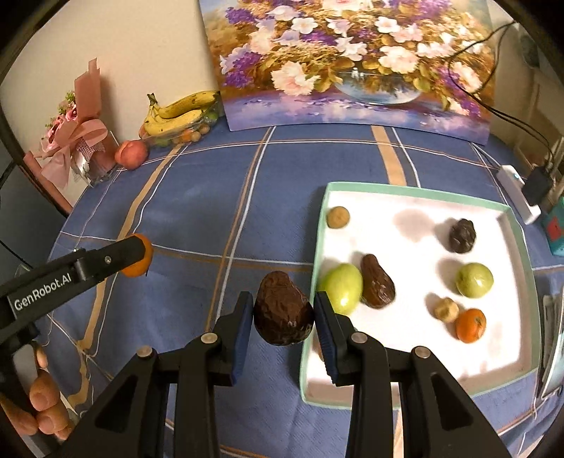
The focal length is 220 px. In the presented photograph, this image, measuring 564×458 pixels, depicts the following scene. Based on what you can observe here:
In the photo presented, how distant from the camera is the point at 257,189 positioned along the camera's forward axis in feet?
0.97

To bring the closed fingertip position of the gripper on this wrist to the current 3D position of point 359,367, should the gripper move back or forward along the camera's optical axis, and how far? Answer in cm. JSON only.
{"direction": "back", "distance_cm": 6.4}

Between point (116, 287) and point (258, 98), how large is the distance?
0.42 m

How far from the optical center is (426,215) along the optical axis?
0.23m

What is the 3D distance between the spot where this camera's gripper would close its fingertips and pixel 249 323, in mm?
33

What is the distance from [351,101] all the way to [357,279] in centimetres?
33.5

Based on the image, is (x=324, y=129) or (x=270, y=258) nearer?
(x=270, y=258)

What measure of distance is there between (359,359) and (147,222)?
35.7cm

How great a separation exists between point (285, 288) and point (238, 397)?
13.8cm

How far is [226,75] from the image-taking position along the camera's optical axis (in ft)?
1.05

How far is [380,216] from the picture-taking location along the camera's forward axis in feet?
0.79

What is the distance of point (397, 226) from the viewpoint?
22.8 cm

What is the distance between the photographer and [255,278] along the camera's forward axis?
0.753 feet

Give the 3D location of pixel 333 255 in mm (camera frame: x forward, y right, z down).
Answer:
(225, 56, 15)

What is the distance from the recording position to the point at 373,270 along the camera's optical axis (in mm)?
183

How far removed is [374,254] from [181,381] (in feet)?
0.64

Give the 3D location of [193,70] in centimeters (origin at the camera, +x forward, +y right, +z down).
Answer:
(36.0, -20.7, -40.6)

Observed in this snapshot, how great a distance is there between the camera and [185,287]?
23.8cm

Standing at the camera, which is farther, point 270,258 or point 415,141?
point 415,141

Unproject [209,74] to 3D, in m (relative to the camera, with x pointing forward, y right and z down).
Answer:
(0.375, -0.168, -0.394)

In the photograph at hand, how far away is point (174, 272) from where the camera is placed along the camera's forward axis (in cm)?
25.1

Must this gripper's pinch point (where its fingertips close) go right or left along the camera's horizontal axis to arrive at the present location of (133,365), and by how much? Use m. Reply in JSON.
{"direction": "left", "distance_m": 0.055}

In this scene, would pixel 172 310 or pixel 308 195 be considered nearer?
pixel 172 310

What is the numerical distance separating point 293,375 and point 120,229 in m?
0.38

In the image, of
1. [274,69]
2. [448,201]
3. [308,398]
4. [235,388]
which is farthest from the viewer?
[274,69]

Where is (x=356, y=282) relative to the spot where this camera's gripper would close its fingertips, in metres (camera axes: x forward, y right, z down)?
(0.044, 0.063, -0.002)

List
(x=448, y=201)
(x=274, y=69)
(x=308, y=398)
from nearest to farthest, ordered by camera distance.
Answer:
(x=308, y=398)
(x=448, y=201)
(x=274, y=69)
